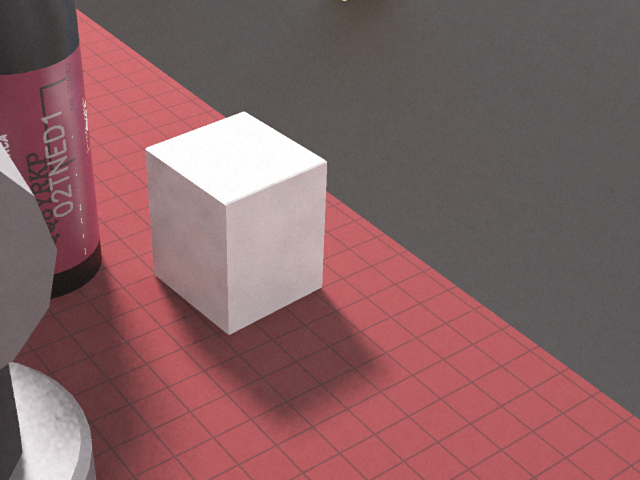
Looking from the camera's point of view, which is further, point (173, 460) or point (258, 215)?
point (258, 215)

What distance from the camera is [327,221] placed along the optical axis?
62.1 centimetres

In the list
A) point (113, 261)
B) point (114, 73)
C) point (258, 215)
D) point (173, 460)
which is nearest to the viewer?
point (173, 460)

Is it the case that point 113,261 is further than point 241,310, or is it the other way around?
point 113,261

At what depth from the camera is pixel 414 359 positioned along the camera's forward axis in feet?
1.72

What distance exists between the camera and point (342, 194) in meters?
2.40

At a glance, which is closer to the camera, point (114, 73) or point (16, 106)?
point (16, 106)

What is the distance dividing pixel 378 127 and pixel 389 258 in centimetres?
208.5

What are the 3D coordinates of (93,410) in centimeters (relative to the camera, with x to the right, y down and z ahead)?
(-10.3, 7.7, 48.9)

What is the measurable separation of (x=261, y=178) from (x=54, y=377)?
0.14m

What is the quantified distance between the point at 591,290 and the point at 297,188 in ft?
5.62

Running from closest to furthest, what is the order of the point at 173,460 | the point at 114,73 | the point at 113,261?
1. the point at 173,460
2. the point at 113,261
3. the point at 114,73

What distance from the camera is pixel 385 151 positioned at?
2.56 meters

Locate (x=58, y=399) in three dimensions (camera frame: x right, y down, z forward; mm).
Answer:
(-108, 66, 444)

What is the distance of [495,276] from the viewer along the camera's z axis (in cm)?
216.3

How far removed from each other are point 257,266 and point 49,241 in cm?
20.2

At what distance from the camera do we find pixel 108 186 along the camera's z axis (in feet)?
2.12

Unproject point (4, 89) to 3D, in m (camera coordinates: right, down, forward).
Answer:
(-0.142, -0.068, 0.484)

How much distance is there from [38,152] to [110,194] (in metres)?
0.13

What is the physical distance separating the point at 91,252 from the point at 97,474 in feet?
0.47

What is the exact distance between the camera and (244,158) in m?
0.52

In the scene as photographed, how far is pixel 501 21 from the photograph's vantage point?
321.6 cm

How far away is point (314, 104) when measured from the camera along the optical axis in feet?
9.00
